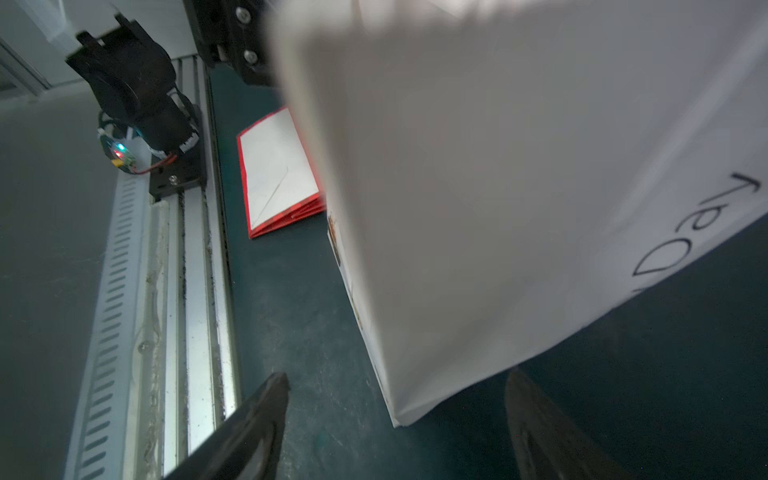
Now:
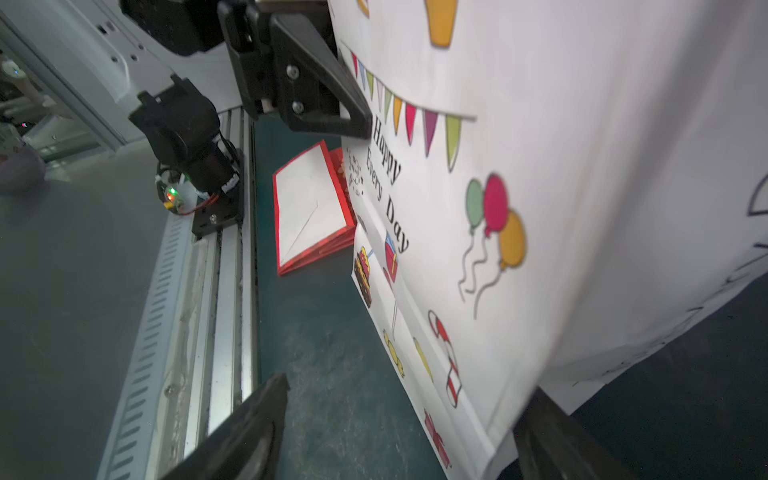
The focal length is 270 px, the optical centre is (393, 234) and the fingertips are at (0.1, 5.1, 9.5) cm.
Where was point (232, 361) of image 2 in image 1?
[207, 319]
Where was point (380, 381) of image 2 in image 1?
[351, 331]
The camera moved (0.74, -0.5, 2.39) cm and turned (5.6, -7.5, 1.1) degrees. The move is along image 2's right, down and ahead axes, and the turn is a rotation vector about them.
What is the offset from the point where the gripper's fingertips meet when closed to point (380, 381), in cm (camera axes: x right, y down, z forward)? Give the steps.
Same point in image 1: (351, 331)
Lens distortion: small, but non-square pixels can throw off triangulation
Depth by eye ≈ 24.5 cm
Right of the camera ≈ -1.2 cm
Down from the camera ≈ 12.5 cm
From the fingertips = (right, down, depth) - fingertips = (-1.2, 12.5, 24.5) - (0.1, 5.1, 9.5) = (-1.3, 7.4, 15.0) cm
Would closing now pinch that exact spot? no
